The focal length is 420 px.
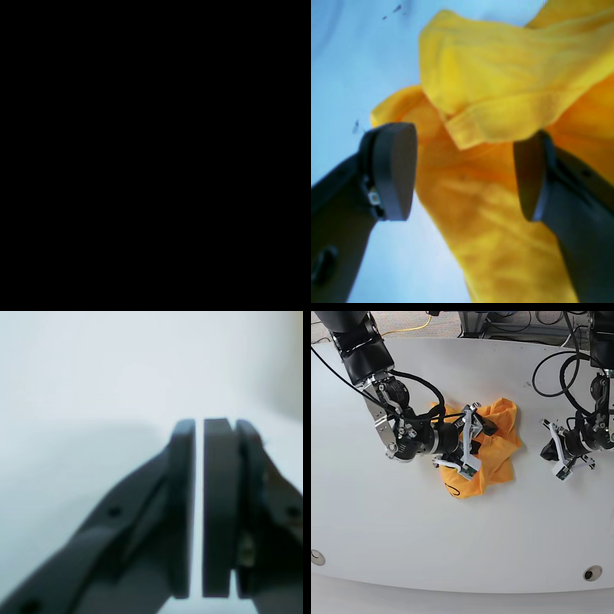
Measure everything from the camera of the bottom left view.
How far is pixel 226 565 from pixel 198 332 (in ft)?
0.294

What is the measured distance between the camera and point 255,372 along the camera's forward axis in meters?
0.145

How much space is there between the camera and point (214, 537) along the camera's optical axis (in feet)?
0.293

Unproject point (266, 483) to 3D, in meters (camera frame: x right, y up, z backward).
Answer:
(0.025, -0.005, -0.089)

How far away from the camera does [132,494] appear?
3.55 inches

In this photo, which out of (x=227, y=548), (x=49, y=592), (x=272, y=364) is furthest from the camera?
(x=272, y=364)

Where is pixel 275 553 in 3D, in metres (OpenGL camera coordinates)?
(0.025, -0.018, -0.080)

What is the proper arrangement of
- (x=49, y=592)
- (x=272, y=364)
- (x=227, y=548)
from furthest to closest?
(x=272, y=364) > (x=227, y=548) > (x=49, y=592)

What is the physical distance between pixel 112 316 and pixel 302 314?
6.8 centimetres

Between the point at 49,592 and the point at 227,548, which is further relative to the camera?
the point at 227,548

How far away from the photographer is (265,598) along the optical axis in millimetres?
89

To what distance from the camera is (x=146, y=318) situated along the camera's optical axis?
14.9 centimetres

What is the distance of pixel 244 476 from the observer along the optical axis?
0.093 meters

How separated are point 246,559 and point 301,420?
0.071 meters

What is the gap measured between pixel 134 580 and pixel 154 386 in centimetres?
8.3

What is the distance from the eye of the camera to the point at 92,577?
69mm

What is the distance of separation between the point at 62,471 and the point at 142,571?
75mm

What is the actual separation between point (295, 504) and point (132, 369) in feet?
0.282

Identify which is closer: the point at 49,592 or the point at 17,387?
the point at 49,592

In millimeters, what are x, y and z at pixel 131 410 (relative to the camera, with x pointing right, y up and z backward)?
(-6, 18, -150)

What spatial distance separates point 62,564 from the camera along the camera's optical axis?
72mm

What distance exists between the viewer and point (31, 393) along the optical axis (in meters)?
0.152

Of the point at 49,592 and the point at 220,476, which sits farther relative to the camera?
the point at 220,476
